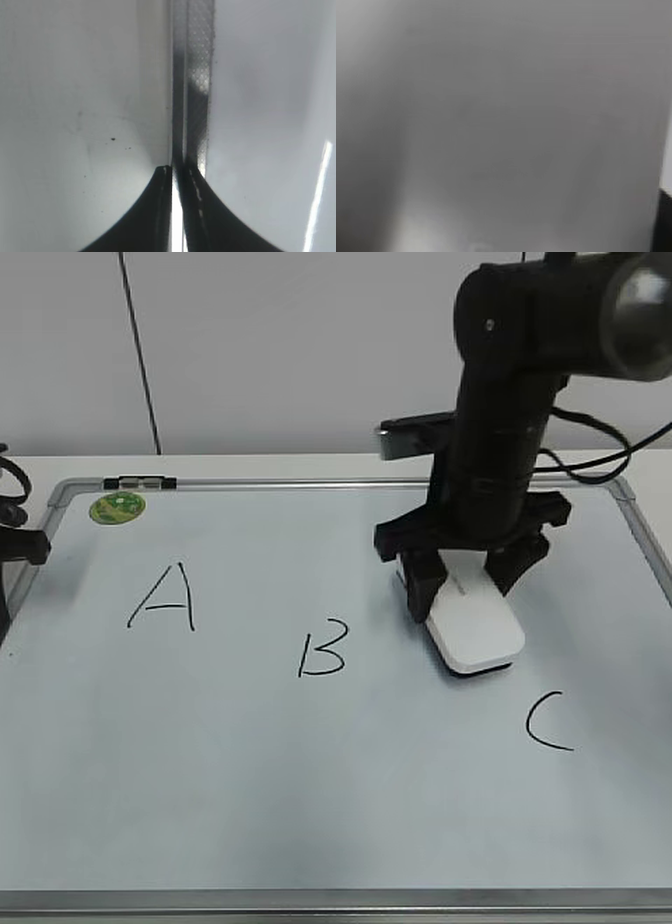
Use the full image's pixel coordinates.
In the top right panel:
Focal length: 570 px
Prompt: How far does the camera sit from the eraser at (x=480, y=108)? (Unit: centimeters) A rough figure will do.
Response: 9 cm.

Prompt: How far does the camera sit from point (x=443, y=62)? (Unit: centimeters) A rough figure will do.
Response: 9 cm.

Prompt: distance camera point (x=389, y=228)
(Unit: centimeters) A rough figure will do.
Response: 10 cm.

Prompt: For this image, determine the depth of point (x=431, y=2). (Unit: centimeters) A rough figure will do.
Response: 8 cm.

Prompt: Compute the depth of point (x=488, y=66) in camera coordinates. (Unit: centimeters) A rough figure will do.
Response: 9 cm.

